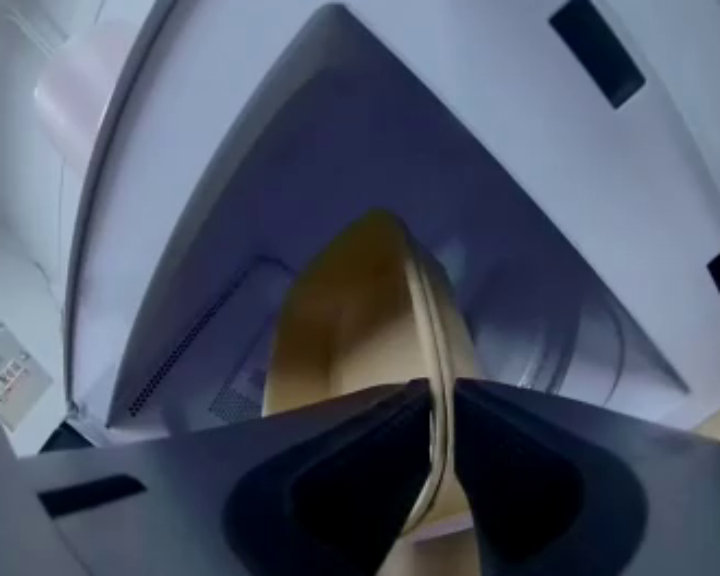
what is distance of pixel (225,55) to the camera 62mm
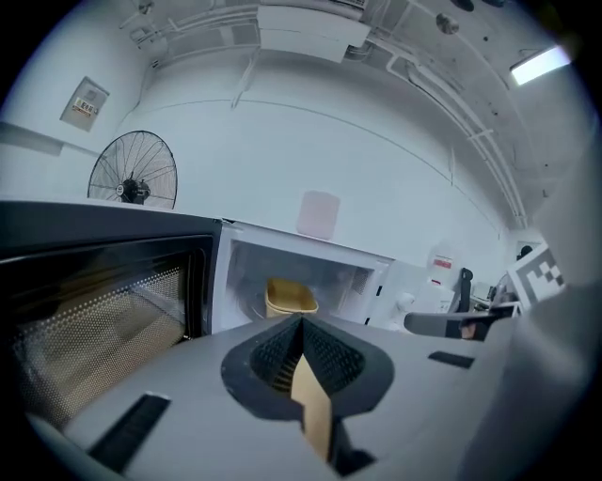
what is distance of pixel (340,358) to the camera 66mm
